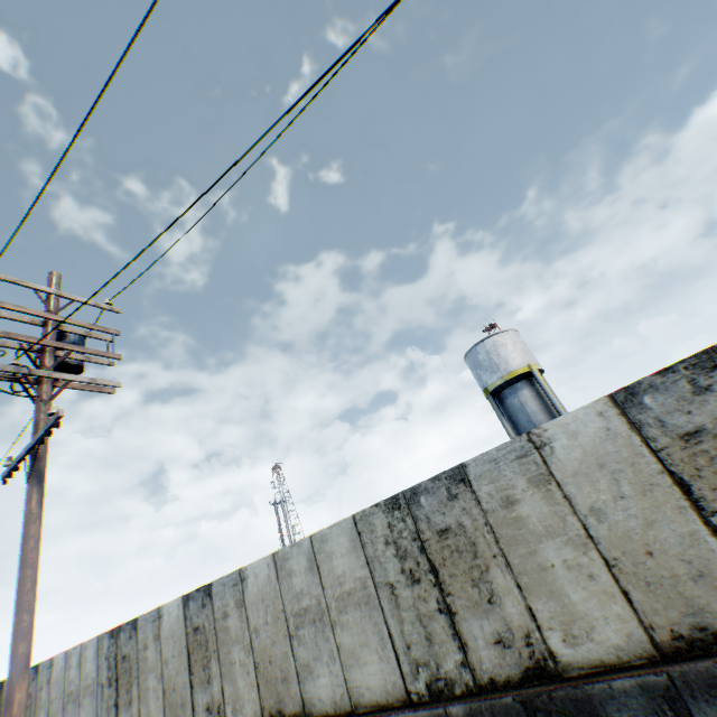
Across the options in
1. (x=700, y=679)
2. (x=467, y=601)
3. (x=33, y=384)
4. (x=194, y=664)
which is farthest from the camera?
(x=194, y=664)

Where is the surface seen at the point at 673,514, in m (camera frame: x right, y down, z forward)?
(3.91, 1.94, 4.45)

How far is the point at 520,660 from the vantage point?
5020mm

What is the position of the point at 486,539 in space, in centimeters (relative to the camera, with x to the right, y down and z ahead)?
(201, 283, 561)

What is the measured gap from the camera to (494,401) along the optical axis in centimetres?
2336

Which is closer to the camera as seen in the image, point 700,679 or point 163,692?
point 700,679

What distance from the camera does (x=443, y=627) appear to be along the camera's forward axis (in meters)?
5.69

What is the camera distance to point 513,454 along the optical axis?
18.5ft

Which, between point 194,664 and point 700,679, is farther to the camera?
point 194,664

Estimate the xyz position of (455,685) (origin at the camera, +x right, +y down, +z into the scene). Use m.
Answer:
(1.46, 4.93, 5.41)

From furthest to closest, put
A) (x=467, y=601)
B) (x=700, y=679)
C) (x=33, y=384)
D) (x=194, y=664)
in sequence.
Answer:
(x=194, y=664)
(x=33, y=384)
(x=467, y=601)
(x=700, y=679)

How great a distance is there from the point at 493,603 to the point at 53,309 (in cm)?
930

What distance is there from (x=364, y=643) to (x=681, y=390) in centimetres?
643

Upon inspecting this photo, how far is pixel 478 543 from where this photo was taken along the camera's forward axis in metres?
5.66

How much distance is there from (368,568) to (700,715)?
4.49m

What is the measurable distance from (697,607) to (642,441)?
1892 millimetres

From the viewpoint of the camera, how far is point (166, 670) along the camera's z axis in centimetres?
927

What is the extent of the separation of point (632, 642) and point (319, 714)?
18.1 feet

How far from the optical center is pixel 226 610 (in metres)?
8.49

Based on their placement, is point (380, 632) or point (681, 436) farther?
point (380, 632)

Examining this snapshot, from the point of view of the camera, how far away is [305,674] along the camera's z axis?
692 centimetres

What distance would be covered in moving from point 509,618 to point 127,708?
11346 millimetres

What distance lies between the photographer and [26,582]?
473cm
